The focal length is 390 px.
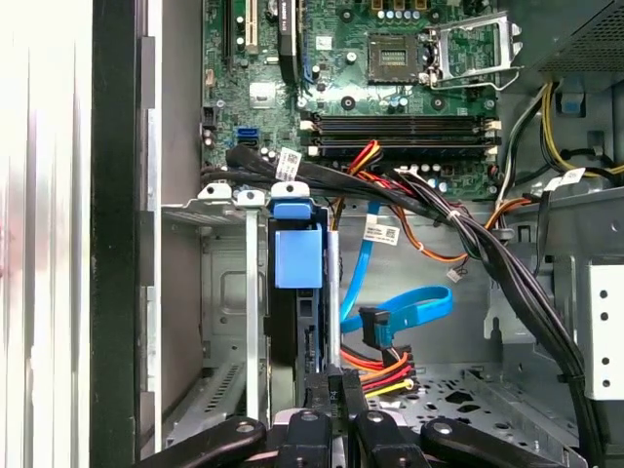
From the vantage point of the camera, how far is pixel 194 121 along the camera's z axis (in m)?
0.297

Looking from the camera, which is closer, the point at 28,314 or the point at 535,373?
the point at 535,373

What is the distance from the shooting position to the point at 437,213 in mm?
261

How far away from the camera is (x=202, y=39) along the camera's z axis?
32.2cm

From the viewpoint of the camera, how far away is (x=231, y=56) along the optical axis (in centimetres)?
31.6

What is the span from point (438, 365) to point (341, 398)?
8.71 inches

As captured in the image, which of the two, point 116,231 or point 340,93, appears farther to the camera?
point 340,93

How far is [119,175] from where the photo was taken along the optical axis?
0.518 ft

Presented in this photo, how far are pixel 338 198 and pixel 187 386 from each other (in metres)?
0.168

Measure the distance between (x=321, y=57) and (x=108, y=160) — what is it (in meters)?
0.221

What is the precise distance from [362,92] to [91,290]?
0.254 m

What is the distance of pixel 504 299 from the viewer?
0.897ft

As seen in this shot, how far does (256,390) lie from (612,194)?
0.202m

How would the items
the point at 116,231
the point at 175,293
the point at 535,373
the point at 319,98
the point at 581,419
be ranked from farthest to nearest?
the point at 319,98 > the point at 535,373 > the point at 175,293 > the point at 581,419 > the point at 116,231

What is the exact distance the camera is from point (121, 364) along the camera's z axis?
0.511ft

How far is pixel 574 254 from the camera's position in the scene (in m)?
0.230

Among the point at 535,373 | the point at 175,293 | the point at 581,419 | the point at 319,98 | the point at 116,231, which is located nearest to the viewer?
the point at 116,231

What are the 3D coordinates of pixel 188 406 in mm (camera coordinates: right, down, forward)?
(-76, 106, 242)

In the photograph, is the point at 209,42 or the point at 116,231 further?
the point at 209,42

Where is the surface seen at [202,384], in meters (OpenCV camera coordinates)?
(-0.085, 0.115, 0.302)

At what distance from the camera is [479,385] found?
0.951 ft

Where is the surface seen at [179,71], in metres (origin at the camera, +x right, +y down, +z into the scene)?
(-0.090, -0.115, 0.266)
